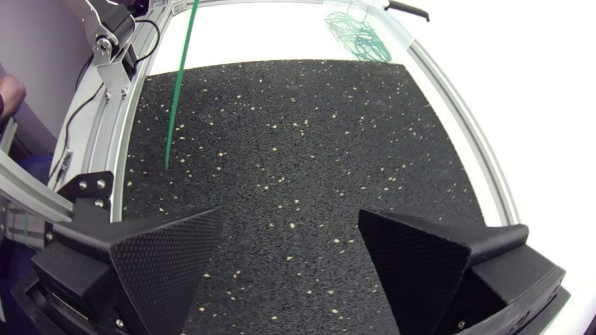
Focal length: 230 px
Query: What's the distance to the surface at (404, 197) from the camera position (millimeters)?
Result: It's 317 mm away.
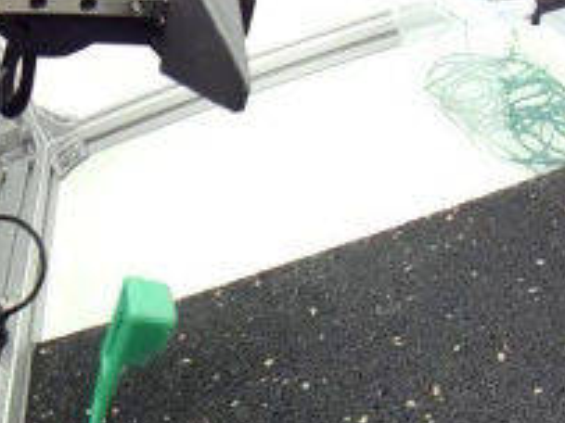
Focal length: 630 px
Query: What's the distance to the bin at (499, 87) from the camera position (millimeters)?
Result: It's 472 mm away.
